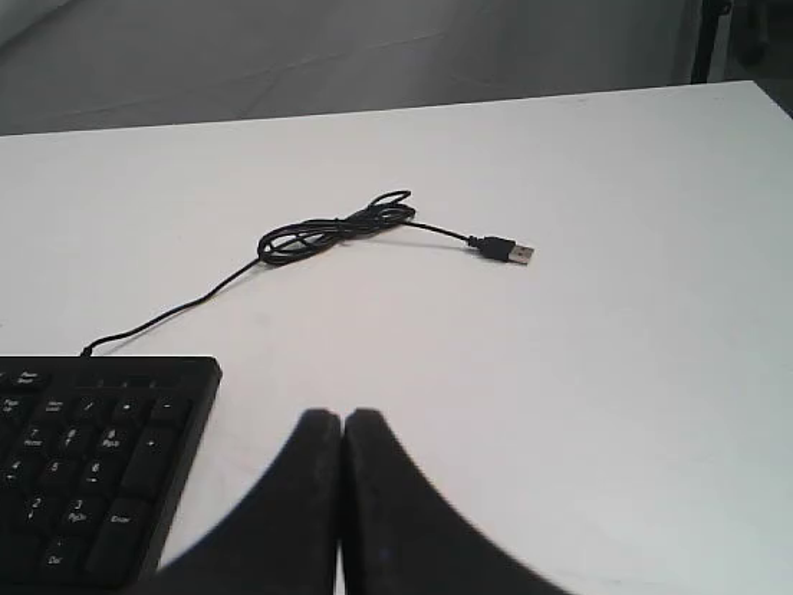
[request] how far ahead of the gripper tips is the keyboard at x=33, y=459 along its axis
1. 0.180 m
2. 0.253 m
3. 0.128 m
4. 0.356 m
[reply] 1
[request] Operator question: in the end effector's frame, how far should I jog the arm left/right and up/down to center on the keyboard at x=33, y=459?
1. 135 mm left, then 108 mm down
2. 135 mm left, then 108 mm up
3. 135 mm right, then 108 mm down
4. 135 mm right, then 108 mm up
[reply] 1
